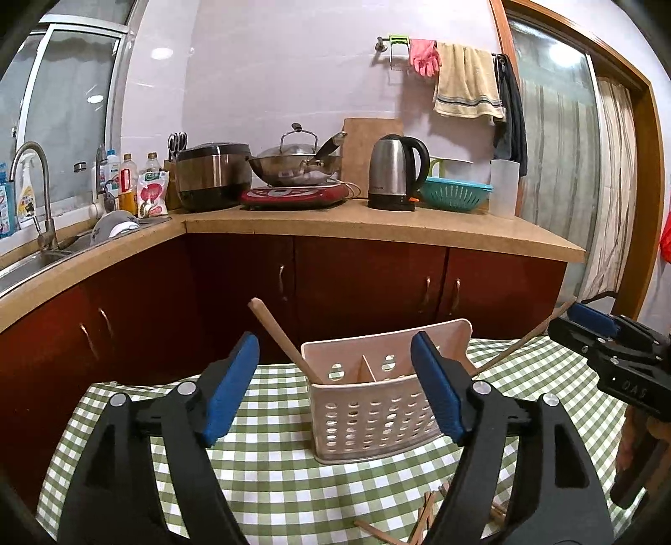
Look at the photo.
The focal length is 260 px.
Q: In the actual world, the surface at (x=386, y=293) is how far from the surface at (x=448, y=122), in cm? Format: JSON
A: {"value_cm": 82.2}
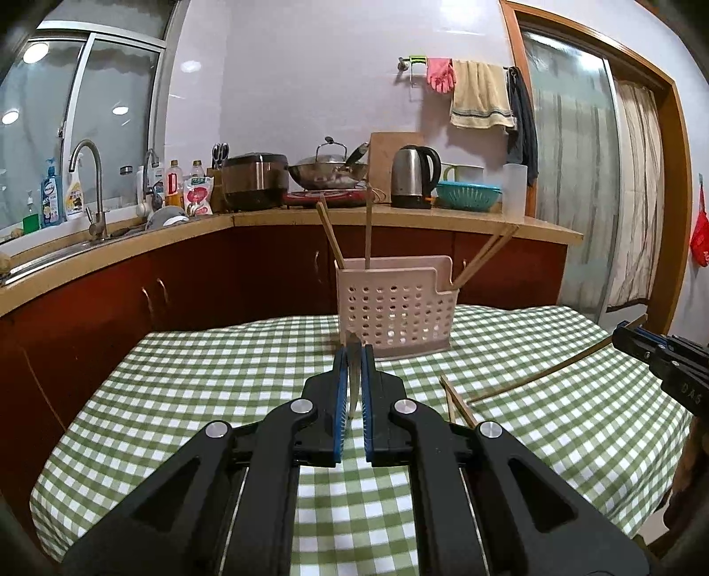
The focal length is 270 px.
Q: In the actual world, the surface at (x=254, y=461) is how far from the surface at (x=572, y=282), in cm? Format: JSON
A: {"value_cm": 192.5}
